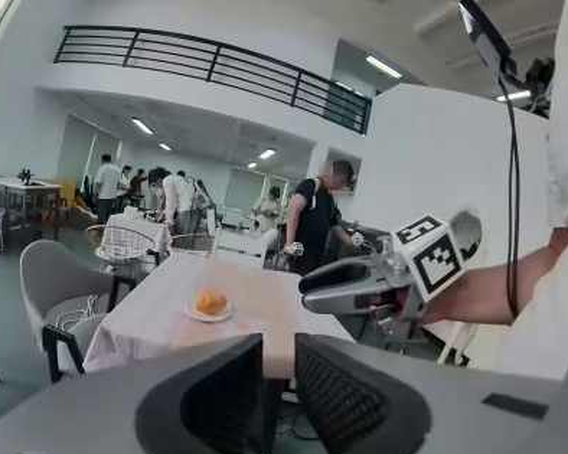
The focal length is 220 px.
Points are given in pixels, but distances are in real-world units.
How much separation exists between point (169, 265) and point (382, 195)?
10.790 feet

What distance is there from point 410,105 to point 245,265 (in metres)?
3.618

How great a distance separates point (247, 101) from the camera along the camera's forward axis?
10.751 ft

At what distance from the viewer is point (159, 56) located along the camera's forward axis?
2824 mm

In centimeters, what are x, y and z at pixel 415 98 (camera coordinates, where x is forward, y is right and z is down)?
(286.6, 210.0, -205.7)

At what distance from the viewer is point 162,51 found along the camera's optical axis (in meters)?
2.803

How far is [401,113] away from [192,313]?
4021 millimetres

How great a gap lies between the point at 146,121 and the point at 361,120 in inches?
193.39

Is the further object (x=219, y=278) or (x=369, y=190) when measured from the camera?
(x=369, y=190)

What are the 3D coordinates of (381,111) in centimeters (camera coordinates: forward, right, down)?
(357.7, 180.7, -215.4)

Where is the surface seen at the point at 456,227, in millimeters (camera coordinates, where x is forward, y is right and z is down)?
(2108, 1972, -4)

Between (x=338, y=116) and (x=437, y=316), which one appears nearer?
(x=437, y=316)

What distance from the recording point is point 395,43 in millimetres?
3884

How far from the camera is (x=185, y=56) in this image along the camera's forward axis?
9.497 feet

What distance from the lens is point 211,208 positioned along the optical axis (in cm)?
235.6

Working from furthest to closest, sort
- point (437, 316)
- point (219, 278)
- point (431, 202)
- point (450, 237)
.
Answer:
point (431, 202), point (219, 278), point (437, 316), point (450, 237)

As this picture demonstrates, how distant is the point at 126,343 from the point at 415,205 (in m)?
3.212

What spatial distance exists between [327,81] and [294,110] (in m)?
1.014

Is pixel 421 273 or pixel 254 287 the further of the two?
pixel 254 287

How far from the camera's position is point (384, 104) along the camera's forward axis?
350.8cm

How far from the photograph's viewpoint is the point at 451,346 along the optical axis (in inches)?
58.73

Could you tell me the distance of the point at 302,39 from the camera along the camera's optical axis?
138.27 inches

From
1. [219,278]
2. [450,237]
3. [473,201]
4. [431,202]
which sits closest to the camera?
[450,237]
